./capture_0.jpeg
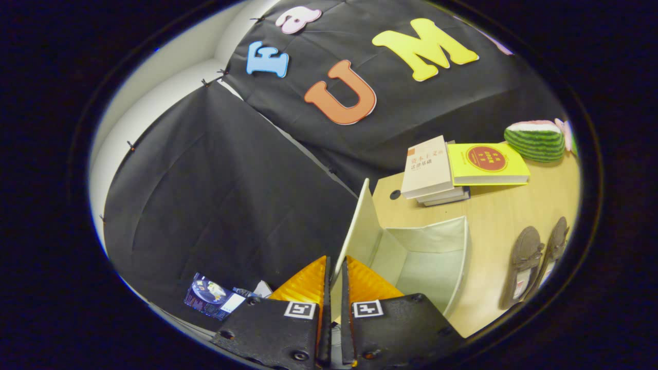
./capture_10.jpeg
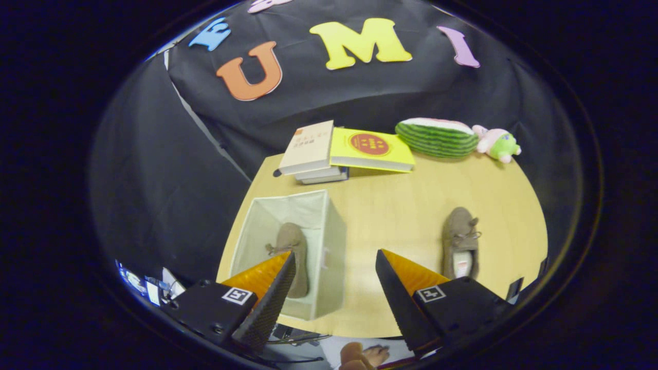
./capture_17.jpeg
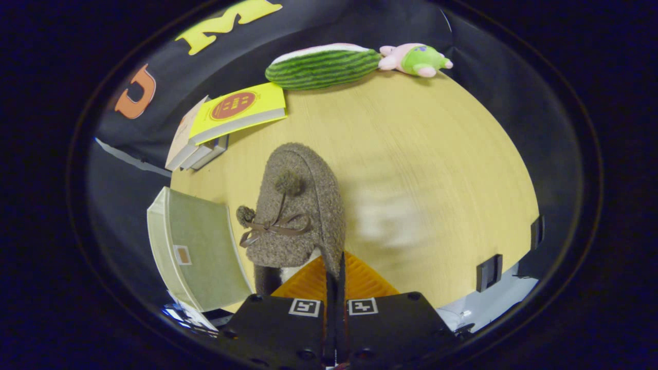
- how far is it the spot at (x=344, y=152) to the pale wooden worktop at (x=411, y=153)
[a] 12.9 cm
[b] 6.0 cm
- a
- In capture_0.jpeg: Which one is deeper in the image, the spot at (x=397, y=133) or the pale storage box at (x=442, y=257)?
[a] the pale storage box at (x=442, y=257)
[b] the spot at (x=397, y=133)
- b
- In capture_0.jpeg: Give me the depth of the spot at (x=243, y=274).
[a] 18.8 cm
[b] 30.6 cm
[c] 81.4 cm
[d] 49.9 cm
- c
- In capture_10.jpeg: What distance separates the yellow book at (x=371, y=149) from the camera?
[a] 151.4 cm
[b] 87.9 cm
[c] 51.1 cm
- c
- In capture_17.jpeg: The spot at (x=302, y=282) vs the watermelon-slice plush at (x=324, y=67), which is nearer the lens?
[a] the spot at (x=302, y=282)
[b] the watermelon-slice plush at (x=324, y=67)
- a
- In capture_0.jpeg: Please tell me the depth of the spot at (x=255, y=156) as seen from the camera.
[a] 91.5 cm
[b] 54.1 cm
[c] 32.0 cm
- a
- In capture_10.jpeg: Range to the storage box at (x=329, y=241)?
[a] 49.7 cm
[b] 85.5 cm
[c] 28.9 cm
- c
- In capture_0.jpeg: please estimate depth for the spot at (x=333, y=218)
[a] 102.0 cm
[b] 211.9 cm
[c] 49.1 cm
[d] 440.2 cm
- a
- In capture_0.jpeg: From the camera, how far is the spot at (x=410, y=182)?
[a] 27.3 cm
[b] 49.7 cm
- b
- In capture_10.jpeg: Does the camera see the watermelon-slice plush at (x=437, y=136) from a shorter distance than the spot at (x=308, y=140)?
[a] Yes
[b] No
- a
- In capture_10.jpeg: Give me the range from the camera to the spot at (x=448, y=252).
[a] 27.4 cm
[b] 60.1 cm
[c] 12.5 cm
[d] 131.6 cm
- a
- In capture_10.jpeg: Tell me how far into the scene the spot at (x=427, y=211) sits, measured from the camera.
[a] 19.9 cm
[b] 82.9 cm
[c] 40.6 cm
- c
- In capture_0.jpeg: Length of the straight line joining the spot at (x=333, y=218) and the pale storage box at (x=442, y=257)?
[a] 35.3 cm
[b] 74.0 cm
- b
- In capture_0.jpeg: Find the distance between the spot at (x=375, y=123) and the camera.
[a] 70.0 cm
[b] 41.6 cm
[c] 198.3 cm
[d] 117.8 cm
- a
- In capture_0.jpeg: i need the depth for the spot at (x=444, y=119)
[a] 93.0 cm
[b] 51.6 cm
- b
